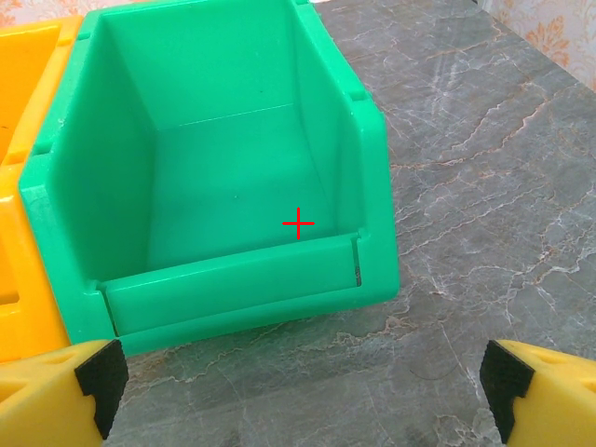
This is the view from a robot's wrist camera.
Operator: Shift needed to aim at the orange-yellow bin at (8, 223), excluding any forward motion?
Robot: Left 9.6 centimeters / up 2.0 centimeters.
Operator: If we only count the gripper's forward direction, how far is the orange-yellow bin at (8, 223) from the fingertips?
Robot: 3.6 centimeters.
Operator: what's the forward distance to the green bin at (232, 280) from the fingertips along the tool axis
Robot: 4.0 centimeters.
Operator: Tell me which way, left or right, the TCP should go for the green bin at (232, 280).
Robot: Left.
